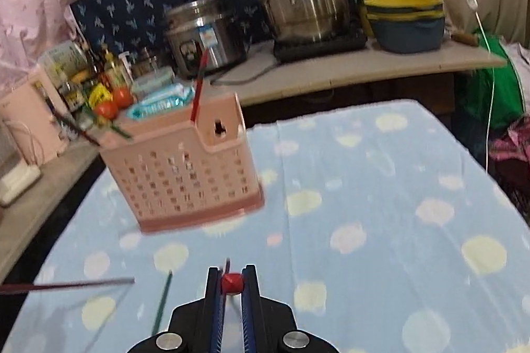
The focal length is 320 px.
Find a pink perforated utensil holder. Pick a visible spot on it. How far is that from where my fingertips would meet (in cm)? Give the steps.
Where the fingertips would meet: at (235, 287), depth ≈ 12.9 cm
Pink perforated utensil holder: at (179, 173), depth ≈ 40.1 cm
Forward = object depth - fingertip depth = 40.1 - 12.9 = 27.2 cm
Right of the fingertips ≈ -6.7 cm
Down from the fingertips ≈ -6.7 cm
Straight-line distance = sqrt(forward^2 + right^2 + down^2) = sqrt(27.2^2 + (-6.7)^2 + (-6.7)^2) = 28.8 cm
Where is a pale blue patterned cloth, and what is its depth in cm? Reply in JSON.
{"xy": [394, 248], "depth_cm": 30.8}
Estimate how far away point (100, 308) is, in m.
0.367
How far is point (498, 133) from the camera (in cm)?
71.8
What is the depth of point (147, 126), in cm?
43.0
